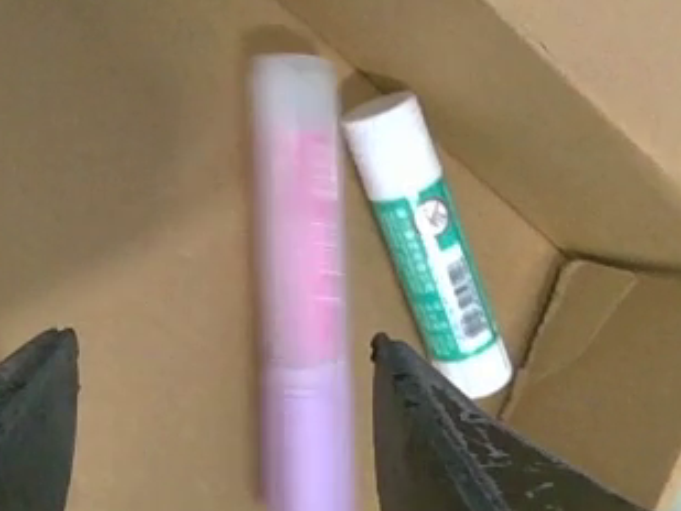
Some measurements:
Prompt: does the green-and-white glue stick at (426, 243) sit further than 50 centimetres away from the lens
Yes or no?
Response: No.

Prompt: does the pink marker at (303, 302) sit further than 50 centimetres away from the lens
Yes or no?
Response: No.

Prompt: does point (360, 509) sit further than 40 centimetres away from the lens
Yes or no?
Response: No.

